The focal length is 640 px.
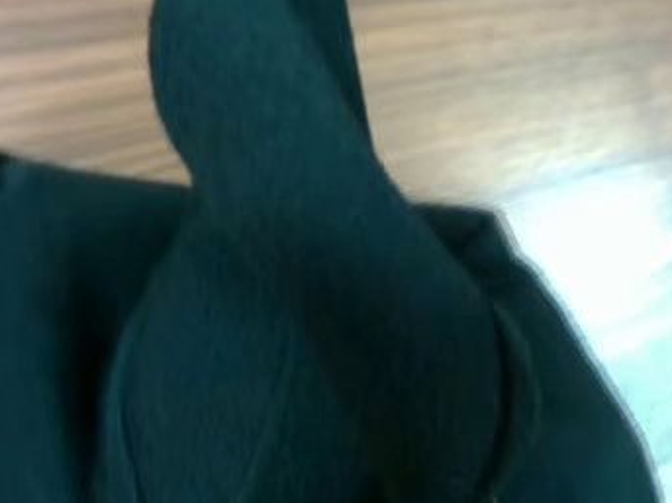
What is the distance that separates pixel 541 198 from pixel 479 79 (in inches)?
2.44

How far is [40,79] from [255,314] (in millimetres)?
118

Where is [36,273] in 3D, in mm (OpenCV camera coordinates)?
(-91, 7, 210)

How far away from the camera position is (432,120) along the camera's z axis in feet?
0.90

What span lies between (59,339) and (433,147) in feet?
0.52

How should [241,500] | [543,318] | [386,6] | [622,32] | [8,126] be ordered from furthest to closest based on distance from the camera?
[622,32] > [386,6] > [543,318] > [8,126] > [241,500]

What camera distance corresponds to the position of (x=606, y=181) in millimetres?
290

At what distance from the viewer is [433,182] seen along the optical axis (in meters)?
0.27

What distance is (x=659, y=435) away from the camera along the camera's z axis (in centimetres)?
26.1

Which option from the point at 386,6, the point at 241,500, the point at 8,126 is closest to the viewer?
the point at 241,500

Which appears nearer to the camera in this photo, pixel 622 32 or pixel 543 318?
pixel 543 318

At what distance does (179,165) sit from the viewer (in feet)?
0.79

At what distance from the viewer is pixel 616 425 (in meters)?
0.24

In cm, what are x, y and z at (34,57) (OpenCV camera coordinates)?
(-10.4, -6.8, 23.9)

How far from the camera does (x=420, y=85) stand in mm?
277

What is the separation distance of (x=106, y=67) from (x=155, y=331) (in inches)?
4.03

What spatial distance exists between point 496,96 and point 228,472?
0.20m

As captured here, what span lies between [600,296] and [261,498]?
0.558ft

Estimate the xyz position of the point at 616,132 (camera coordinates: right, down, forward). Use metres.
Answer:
(0.139, -0.060, 0.299)

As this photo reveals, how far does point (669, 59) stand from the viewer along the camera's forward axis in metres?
0.32

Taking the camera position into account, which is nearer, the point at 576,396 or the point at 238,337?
the point at 238,337

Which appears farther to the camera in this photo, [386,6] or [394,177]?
[386,6]

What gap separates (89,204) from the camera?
0.731 feet
